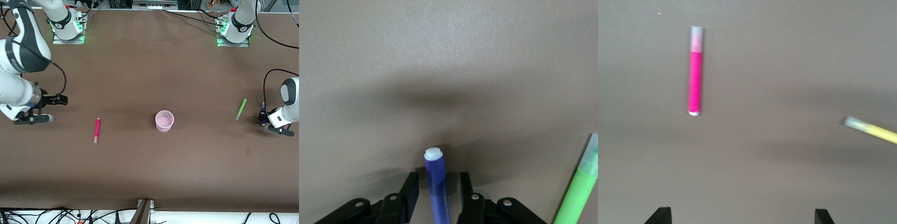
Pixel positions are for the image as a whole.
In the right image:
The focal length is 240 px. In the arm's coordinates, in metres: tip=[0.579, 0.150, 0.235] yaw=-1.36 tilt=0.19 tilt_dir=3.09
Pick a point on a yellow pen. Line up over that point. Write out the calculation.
Yellow pen: pixel (884, 134)
Spot straight below the gripper: (760, 119)
Gap right in the picture: about 0.197 m
Gap up in the picture: about -0.024 m
Picture right, in the arm's axes = (cos(yaw), sin(yaw)) = (cos(-1.36), sin(-1.36)) = (0.209, -0.978)
Picture up, in the arm's axes = (-sin(yaw), cos(yaw)) = (0.978, 0.209)
Move = gap right * picture right + gap up * picture up = 0.197 * (0.209, -0.978) + (-0.024) * (0.978, 0.209) = (0.018, -0.198) m
Goal = tip + move = (0.579, 0.150) + (0.018, -0.198) = (0.597, -0.048) m
Distance to move = sqrt(0.018^2 + (-0.198)^2) = 0.199 m
Lined up to begin with (within 0.02 m)? 0.199 >= 0.02, so no
